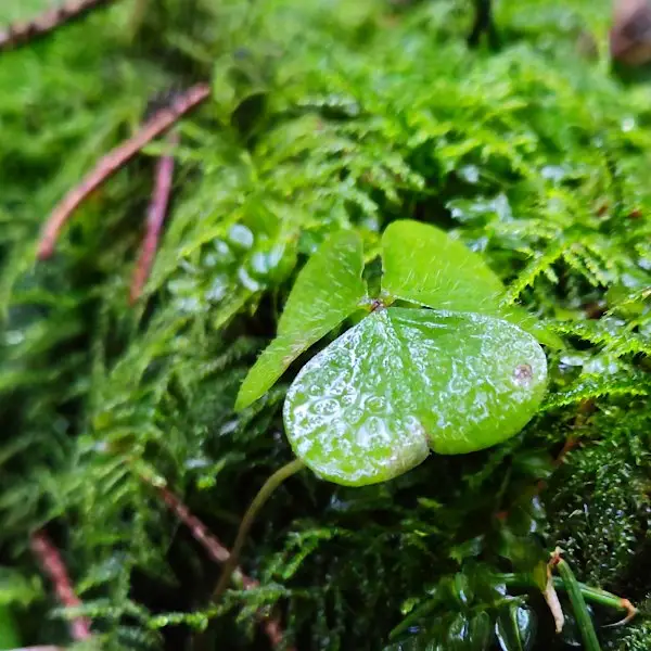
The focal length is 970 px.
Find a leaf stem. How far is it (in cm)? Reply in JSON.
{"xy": [251, 520], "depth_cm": 7.8}
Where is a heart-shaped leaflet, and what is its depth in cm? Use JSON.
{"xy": [411, 392], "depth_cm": 6.7}
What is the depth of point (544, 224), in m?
0.083
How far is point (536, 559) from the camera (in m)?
0.070
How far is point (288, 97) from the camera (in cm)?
10.4
